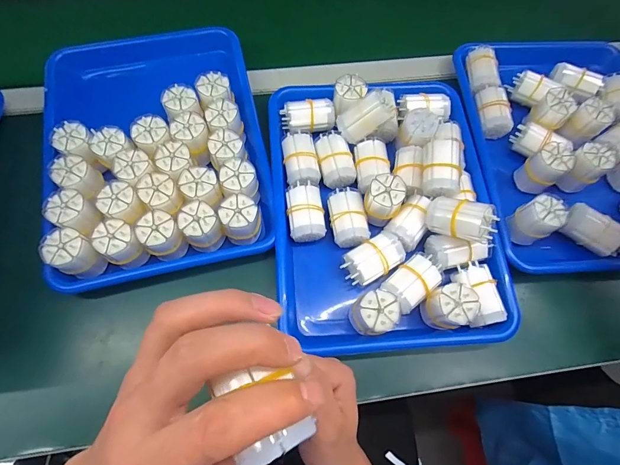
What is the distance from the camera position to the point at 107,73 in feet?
1.625

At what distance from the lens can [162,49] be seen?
1.647ft

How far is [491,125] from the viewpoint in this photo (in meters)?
0.454

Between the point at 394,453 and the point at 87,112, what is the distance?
0.603 meters

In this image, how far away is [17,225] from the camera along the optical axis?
478mm

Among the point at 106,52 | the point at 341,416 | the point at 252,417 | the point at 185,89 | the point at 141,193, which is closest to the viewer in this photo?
the point at 252,417

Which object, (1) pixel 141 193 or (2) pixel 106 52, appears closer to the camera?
(1) pixel 141 193

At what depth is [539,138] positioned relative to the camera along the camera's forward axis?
43.7 centimetres

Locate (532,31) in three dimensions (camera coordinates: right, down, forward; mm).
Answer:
(551, -498, 901)

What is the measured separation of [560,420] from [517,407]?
0.290ft

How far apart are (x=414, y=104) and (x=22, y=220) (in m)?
0.533

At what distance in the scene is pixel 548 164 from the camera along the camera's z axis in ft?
1.326

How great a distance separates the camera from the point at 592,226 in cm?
39.9

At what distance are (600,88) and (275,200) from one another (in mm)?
461

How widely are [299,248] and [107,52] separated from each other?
374 mm

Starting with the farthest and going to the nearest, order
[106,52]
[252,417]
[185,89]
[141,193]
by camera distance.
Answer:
[106,52] → [185,89] → [141,193] → [252,417]

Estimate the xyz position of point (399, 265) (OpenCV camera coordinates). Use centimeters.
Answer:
(9.5, 3.5, 38.4)

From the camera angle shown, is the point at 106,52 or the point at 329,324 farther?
the point at 106,52

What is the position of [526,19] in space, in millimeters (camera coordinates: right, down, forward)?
(532, -525, 895)

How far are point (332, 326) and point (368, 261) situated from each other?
3.13 inches

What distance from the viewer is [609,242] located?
39.6 cm

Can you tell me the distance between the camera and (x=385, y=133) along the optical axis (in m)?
0.450

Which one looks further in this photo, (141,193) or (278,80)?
(278,80)
